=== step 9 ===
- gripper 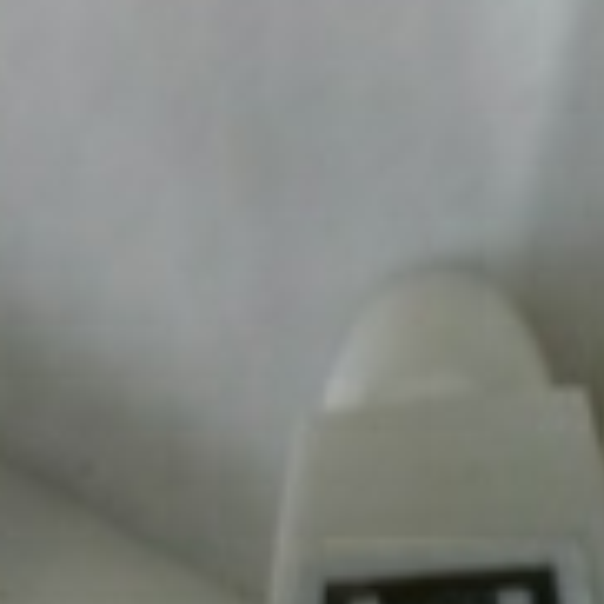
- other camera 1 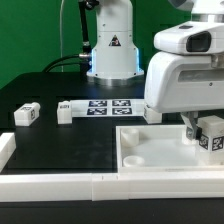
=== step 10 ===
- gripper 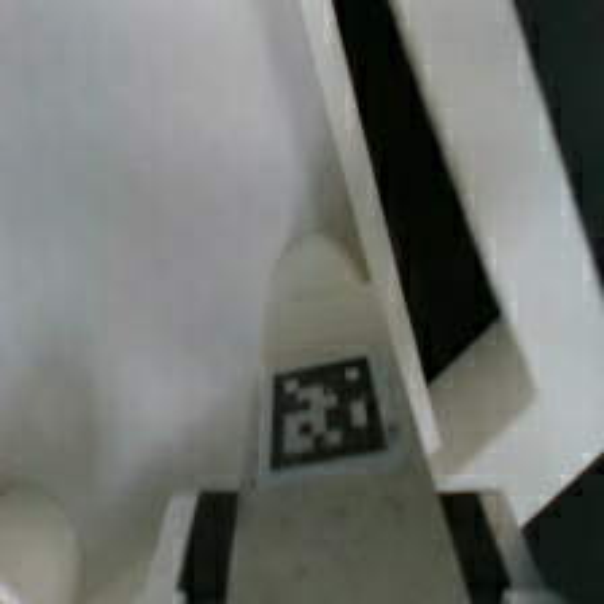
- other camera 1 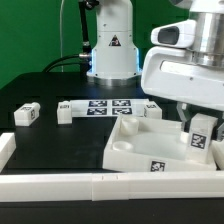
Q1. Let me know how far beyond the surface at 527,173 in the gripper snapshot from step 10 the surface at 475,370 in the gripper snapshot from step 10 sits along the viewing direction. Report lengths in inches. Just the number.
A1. 0.8

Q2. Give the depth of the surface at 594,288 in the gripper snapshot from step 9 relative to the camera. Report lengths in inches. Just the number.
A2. 5.3

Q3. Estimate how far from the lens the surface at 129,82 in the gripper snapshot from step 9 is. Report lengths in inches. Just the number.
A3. 5.4

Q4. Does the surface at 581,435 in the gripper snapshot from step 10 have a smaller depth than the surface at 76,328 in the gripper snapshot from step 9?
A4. Yes

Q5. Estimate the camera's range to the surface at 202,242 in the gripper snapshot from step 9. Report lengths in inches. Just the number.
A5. 5.5

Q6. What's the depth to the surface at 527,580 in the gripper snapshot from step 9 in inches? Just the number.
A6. 3.5

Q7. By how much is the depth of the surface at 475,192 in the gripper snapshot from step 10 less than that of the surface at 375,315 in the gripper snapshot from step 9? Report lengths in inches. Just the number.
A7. 1.1

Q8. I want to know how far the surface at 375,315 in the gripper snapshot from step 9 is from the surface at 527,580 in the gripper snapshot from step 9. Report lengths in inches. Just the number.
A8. 1.9

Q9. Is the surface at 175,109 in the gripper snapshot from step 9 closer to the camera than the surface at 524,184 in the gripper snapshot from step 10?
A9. No

